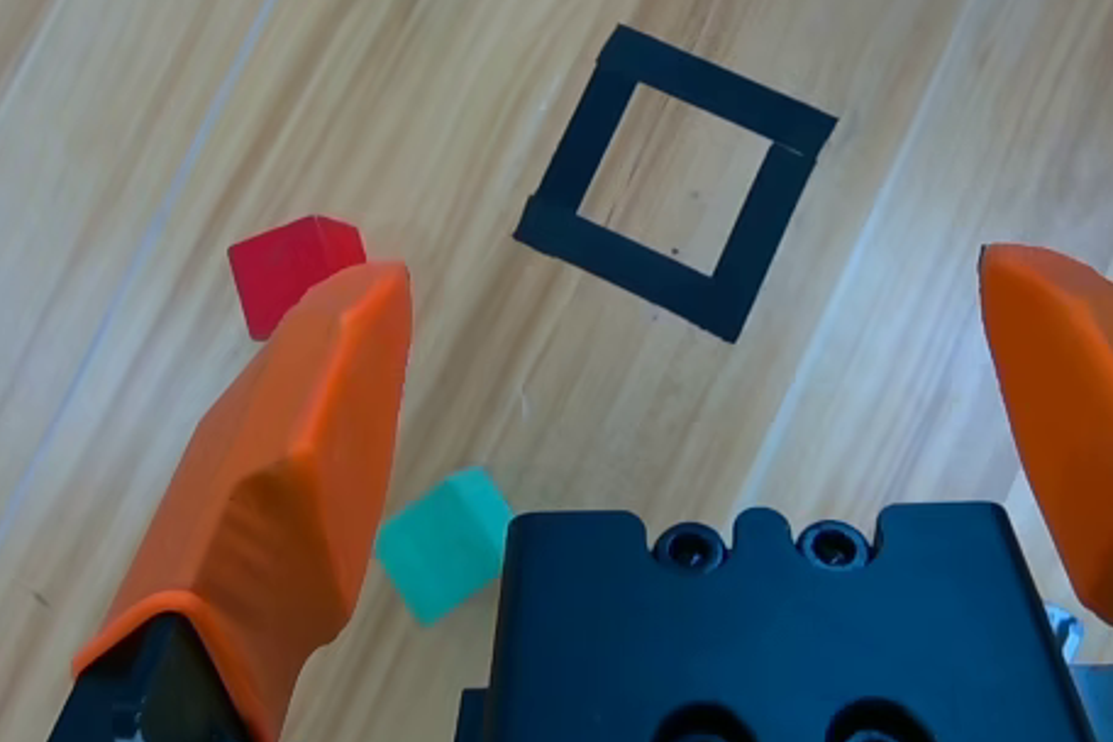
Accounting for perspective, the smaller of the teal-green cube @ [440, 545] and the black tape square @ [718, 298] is the teal-green cube.
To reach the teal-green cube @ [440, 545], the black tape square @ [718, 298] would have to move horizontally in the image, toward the left.
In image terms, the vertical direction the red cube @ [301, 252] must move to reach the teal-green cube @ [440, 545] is down.
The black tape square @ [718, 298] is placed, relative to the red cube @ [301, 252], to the right in this shot.
